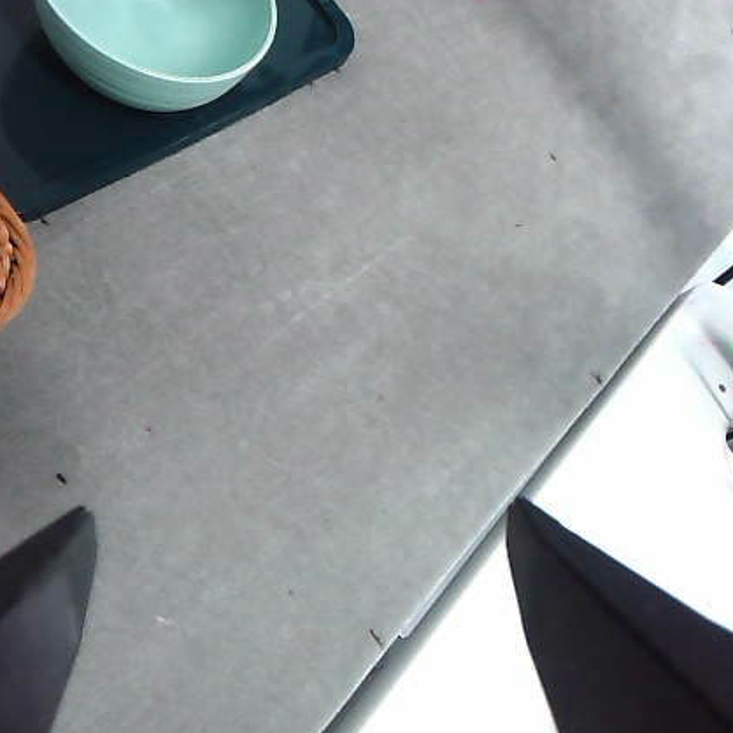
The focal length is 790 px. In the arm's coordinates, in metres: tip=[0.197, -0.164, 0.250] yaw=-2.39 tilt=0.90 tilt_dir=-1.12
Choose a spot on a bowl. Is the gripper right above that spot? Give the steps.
Bowl: pixel (153, 9)
Going straight down, the gripper lands at: (101, 670)
Offset right in the image ≈ -0.014 m, after correcting for the viewing angle (in raw pixels, the point is right of the landing spot)
Offset up in the image ≈ 0.335 m
Image right, in the arm's axes = (cos(yaw), sin(yaw)) = (cos(-2.39), sin(-2.39)) = (-0.731, -0.683)
Image up, in the arm's axes = (-sin(yaw), cos(yaw)) = (0.683, -0.731)
Move = offset right · image right + offset up · image up = -0.014 · (-0.731, -0.683) + 0.335 · (0.683, -0.731) = (0.239, -0.235) m
Target = tip + move = (0.197, -0.164) + (0.239, -0.235) = (0.436, -0.399) m
Distance to move = √(0.239² + (-0.235)²) = 0.335 m
Lined up (within 0.02 m)? 0.335 ≥ 0.02, so no
